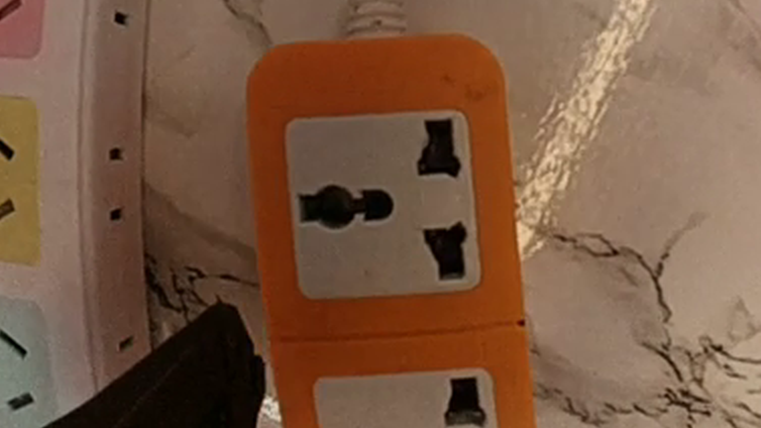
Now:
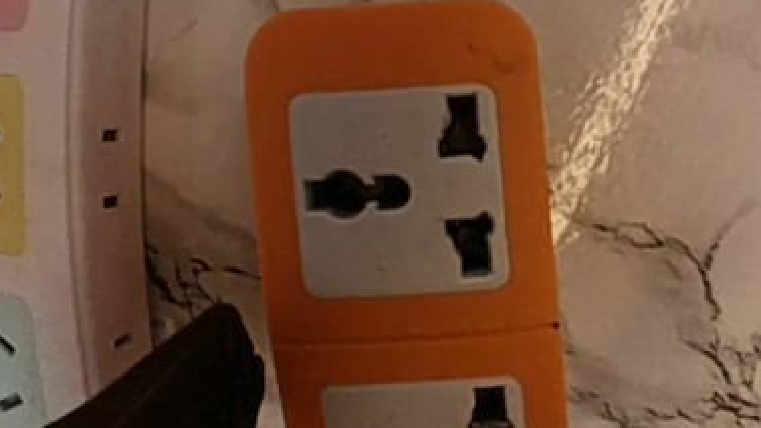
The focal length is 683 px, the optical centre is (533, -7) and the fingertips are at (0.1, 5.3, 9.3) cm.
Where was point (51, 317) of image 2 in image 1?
[62, 322]
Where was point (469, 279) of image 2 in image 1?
[445, 282]
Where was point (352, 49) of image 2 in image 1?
[342, 79]
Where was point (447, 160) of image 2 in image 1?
[425, 177]
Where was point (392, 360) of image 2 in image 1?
[378, 354]
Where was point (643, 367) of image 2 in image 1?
[601, 365]
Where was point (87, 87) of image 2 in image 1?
[98, 110]
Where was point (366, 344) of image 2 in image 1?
[354, 340]
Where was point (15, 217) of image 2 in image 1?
[28, 228]
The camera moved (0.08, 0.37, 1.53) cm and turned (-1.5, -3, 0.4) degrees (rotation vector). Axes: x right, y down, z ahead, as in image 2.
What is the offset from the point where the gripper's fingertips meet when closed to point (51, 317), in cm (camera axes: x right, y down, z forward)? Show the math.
Same point in image 1: (62, 322)
Lens distortion: large, but it has little effect on this depth
With the camera's turn undone = (62, 322) rotated by (1.5, 3, -0.4) degrees = (120, 293)
Parallax in x = 120 − 51 = 69 px
Pixels from centre = 120 − 533 = -413 px
Depth = (focal length × move right − pixels from centre × move ahead) / parallax = (683 × 0.08 − (-413) × 1.53) / 69 = (54.64 − (-631.89)) / 69 = 686.53 / 69 = 9.9 cm
Right of the camera ≈ -9.3 cm
Down from the camera ≈ 6.3 cm
From the fingertips = (right, down, depth) − fingertips = (-9.3, 6.3, 9.9) − (0.1, 5.3, 9.3) = (-9.4, 1.0, 0.6) cm
Would closing now pinch that exact spot? no
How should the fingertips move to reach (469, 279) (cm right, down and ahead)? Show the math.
Same point in image 1: (445, 282)
Lens distortion: too large to triangulate
Depth by eye ≈ 10.1 cm
Right of the camera ≈ -1.0 cm
Down from the camera ≈ 4.5 cm
From the fingertips = (right, down, depth) − fingertips = (-1.0, 4.5, 10.1) − (0.1, 5.3, 9.3) = (-1.1, -0.8, 0.8) cm
Would closing now pinch that exact spot? maybe
